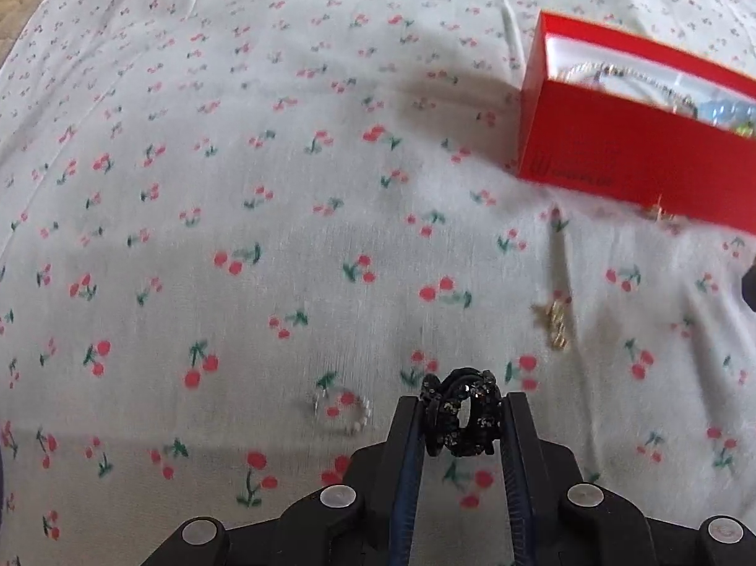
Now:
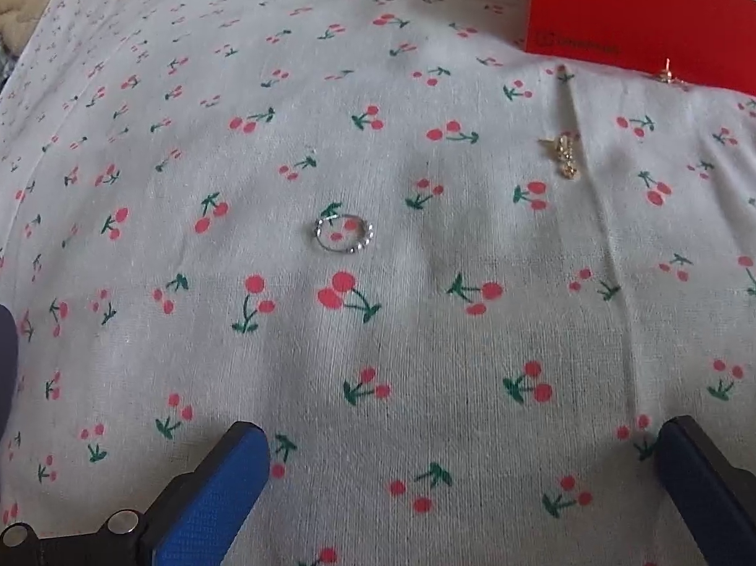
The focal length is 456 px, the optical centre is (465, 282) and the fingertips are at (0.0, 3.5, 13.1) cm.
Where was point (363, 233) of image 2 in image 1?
[360, 410]
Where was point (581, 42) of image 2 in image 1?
[575, 175]
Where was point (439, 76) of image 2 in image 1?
[433, 224]
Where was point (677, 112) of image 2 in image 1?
[664, 260]
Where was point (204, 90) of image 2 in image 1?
[183, 198]
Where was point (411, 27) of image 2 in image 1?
[403, 148]
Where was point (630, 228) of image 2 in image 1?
[613, 411]
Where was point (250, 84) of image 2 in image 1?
[232, 202]
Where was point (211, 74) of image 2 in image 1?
[190, 177]
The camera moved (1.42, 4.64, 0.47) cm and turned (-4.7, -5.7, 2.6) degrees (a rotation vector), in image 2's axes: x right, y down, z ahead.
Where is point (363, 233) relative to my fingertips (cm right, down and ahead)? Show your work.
In image 1: (360, 410)
Lens distortion: small
Corrected for the turn = (360, 410) rotated by (4.7, 5.7, -2.6) degrees = (413, 372)
Shift in y = 372 - 233 = 139 px
Pixels from centre = 372 - 282 = 90 px
Depth = (focal length * move down - pixels from centre * move ahead) / shift = (456 * 4.64 - 90 * 0.47) / 139 = (2115.84 - 42.3) / 139 = 2073.54 / 139 = 14.9 cm
Right of the camera = (x - centre x) * depth / focal length = (363 - 465) * 14.9 / 456 = -3.3 cm
Down from the camera = (y - centre y) * depth / focal length = (233 - 282) * 14.9 / 456 = -1.6 cm
Offset = (right, down, depth) - fingertips = (-3.3, -1.6, 14.9) - (0.0, 3.5, 13.1) = (-3.3, -5.1, 1.8) cm
Between the fingers? no
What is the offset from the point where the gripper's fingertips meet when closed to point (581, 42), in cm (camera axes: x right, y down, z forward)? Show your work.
In image 1: (575, 175)
Lens distortion: too large to triangulate
Estimated depth ~ 19.8 cm
Right of the camera ~ 5.8 cm
Down from the camera ~ -11.9 cm
Offset = (right, down, depth) - fingertips = (5.8, -11.9, 19.8) - (0.0, 3.5, 13.1) = (5.8, -15.4, 6.7) cm
Between the fingers? no
